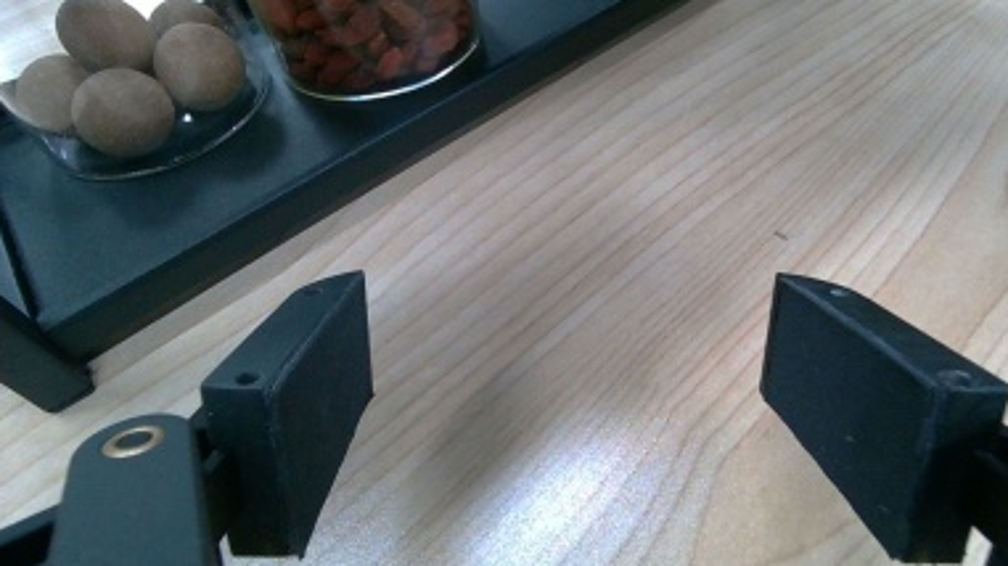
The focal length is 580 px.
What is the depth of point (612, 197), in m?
0.16
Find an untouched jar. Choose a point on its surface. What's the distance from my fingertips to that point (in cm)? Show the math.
Where the fingertips would meet: pixel (564, 310), depth ≈ 11.4 cm
Untouched jar: pixel (366, 14), depth ≈ 14.7 cm
Forward = object depth - fingertip depth = 14.7 - 11.4 = 3.3 cm
Right of the fingertips ≈ -4.8 cm
Down from the fingertips ≈ -7.4 cm
Straight-line distance = √(forward² + right² + down²) = √(3.3² + (-4.8)² + (-7.4)²) = 9.4 cm
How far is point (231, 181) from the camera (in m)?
0.15
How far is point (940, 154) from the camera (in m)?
0.16
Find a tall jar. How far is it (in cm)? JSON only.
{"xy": [104, 38], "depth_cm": 13.1}
